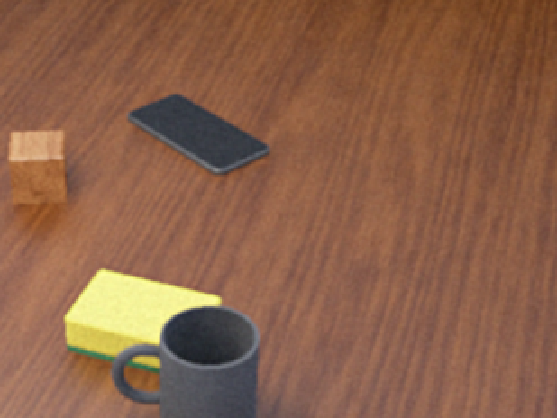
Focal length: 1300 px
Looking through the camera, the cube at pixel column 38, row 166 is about 123 centimeters away.
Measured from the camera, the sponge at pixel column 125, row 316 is 106 centimeters away.
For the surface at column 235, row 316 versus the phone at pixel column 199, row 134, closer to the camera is the surface at column 235, row 316.
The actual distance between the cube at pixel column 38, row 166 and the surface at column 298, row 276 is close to 27 centimeters.
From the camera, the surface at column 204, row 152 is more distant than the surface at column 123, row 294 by 25 centimeters.
